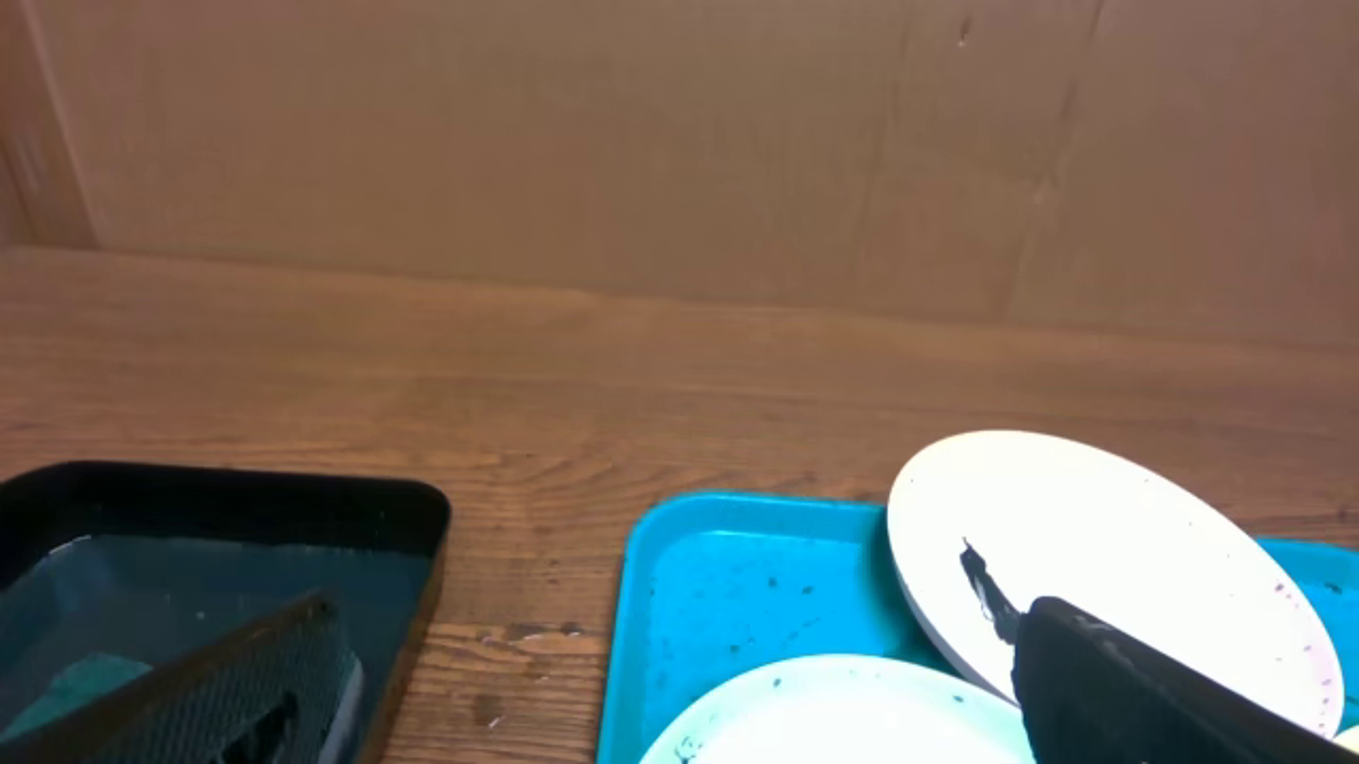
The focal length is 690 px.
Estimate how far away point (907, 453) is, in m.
0.437
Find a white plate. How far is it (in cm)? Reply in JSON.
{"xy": [1092, 533], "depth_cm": 35.5}
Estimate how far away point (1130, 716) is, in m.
0.071
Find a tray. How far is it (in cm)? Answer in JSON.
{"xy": [761, 584], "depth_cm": 32.4}
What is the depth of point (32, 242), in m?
0.601
